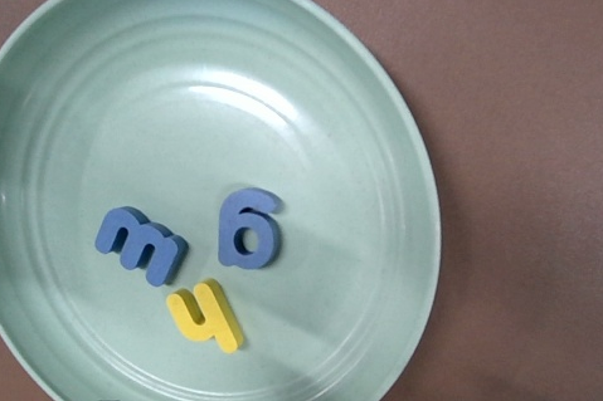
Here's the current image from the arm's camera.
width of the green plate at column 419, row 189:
0.195 m.
